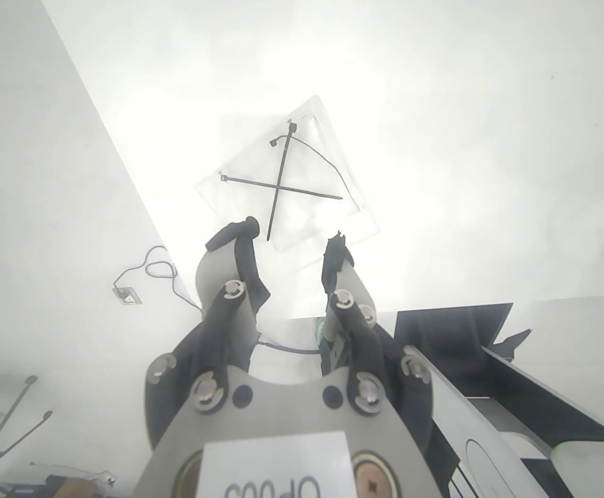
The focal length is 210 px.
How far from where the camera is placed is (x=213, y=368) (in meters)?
0.065

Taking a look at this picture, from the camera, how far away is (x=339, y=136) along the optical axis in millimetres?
156

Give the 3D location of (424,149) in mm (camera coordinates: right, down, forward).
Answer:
(100, -73, 157)

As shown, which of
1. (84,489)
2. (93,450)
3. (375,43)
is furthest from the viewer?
(84,489)

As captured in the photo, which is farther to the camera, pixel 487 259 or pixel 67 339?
pixel 67 339

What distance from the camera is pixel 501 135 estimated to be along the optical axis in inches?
5.92

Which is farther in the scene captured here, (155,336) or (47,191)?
(155,336)

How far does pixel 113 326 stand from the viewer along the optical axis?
1300 mm

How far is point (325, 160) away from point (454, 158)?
9.7 centimetres

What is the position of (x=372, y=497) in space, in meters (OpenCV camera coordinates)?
(0.019, 0.057, 0.048)

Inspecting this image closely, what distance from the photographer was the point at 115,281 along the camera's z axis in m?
1.126

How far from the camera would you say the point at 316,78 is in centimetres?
14.1

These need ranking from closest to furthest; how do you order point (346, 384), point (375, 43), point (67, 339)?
point (346, 384) → point (375, 43) → point (67, 339)

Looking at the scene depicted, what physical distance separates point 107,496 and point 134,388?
3.229 meters

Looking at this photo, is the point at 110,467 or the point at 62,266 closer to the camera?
the point at 62,266

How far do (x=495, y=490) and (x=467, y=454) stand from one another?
58mm

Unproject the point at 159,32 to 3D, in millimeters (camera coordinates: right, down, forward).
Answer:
(-83, -137, 134)

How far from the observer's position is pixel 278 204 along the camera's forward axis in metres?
0.183

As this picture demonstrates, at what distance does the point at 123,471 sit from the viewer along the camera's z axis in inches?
100.47

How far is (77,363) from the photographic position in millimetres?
1516

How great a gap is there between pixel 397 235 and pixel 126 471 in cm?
416.1

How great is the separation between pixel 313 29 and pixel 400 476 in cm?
20.5

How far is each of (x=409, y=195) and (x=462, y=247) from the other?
76mm
